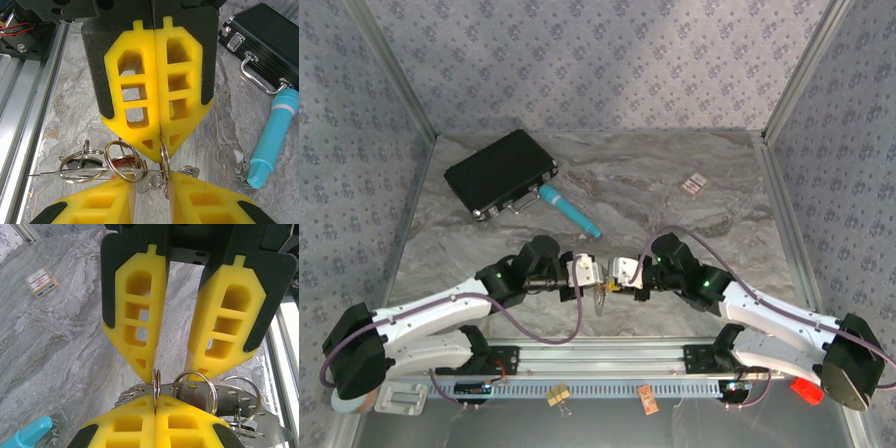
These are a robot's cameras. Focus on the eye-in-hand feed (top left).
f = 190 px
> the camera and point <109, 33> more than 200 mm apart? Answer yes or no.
No.
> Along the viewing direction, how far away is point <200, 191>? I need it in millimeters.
71 mm.
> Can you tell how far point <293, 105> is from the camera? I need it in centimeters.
33.7 cm.
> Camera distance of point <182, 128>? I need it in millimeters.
85 mm.
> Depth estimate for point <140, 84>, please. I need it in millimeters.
77 mm.
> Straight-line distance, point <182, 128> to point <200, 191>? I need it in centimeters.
2.8 cm.
